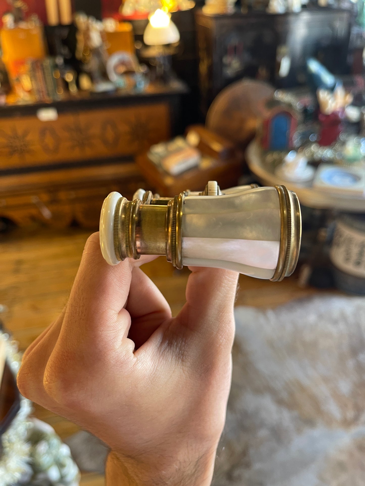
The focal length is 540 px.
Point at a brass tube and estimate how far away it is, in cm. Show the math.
Pixel: (151, 230)
Edge pixels: (150, 254), (152, 205)
Apparent size = sqrt((152 - 150)**2 + (254 - 205)**2) = 49 px
Actual size ~ 2.1 cm
Depth = focal length * actual size / apparent size = 540 * 2.1 / 49 = 23.1 cm
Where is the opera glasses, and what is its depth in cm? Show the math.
Pixel: (208, 229)
Edge pixels: (101, 224), (299, 232)
Apparent size = sqrt((299 - 101)**2 + (232 - 224)**2) = 198 px
Actual size ~ 8.4 cm
Depth = focal length * actual size / apparent size = 540 * 8.4 / 198 = 22.9 cm
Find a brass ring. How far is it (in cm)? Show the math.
Pixel: (283, 235)
Edge pixels: (280, 281), (283, 186)
Apparent size = sqrt((283 - 280)**2 + (281 - 186)**2) = 95 px
Actual size ~ 4.0 cm
Depth = focal length * actual size / apparent size = 540 * 4.0 / 95 = 22.7 cm
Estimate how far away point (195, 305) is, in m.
0.254
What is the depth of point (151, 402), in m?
0.242
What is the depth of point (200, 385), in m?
0.254
